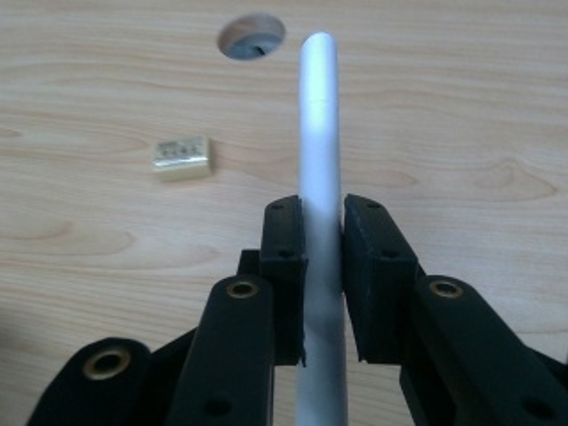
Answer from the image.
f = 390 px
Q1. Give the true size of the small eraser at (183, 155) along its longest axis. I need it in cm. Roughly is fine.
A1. 3 cm

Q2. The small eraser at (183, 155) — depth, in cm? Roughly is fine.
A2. 22 cm

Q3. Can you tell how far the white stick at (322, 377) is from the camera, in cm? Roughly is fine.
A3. 8 cm

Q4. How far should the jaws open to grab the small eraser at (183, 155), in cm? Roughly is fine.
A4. 2 cm

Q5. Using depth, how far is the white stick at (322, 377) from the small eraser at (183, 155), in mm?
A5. 165 mm

